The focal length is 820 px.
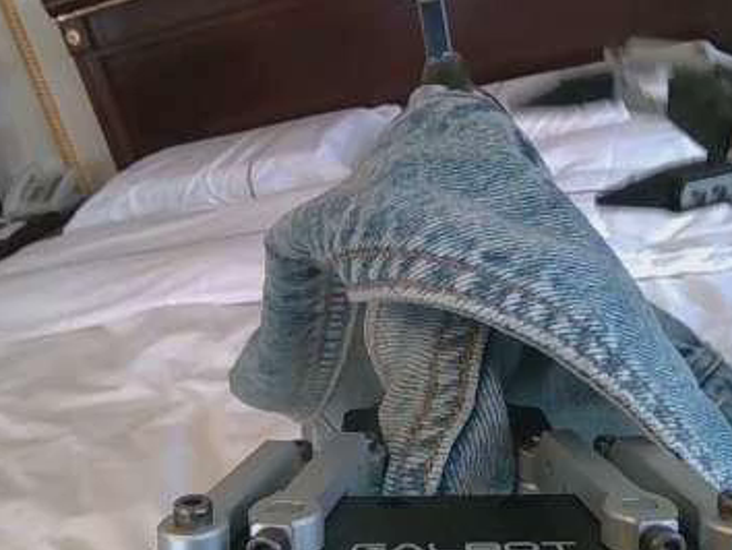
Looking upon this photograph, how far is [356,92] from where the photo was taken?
2.15 meters

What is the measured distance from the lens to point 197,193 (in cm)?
199.2

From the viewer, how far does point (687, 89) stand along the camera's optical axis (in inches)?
15.89

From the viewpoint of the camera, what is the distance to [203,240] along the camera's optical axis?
1.42 metres

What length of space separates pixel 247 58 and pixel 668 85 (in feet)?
6.36

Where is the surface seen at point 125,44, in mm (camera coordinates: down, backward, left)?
(-664, -2337, 692)

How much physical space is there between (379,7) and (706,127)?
1743 mm

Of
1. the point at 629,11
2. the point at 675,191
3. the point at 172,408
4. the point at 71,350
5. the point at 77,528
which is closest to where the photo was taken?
the point at 675,191

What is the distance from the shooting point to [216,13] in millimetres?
2191

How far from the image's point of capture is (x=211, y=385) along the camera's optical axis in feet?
3.34

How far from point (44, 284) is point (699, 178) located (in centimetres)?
133.7

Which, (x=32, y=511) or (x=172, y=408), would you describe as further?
(x=172, y=408)

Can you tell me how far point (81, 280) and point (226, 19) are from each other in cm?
102.5

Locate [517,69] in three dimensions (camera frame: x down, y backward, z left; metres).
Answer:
(-0.516, -2.012, -0.381)

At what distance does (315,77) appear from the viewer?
2171 mm

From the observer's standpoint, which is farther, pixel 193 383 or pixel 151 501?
pixel 193 383

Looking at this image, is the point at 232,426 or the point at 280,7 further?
the point at 280,7

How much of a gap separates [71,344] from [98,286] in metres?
0.13

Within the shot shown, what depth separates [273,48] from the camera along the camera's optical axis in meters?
2.18

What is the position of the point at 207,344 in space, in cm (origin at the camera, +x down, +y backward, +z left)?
(9.2, -110.9, 21.2)

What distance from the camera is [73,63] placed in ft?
8.15

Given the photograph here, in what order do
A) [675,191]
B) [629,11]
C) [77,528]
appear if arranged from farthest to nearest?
[629,11] > [77,528] > [675,191]

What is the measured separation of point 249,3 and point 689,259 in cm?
154.4
